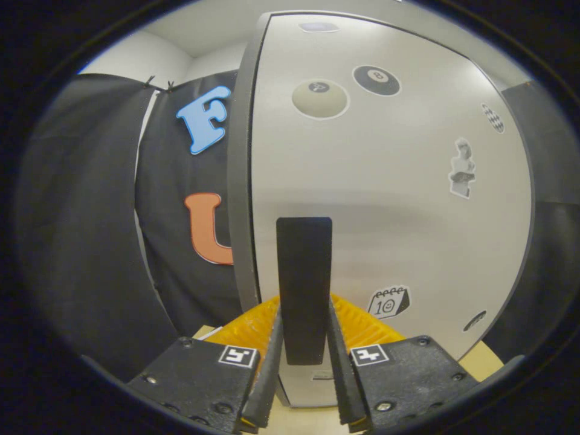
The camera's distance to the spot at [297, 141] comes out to 15.4 cm.
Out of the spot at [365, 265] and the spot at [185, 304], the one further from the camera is the spot at [185, 304].
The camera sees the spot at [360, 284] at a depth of 15.9 cm.
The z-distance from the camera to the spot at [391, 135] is 14.6 cm.
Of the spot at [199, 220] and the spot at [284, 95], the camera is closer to the spot at [284, 95].
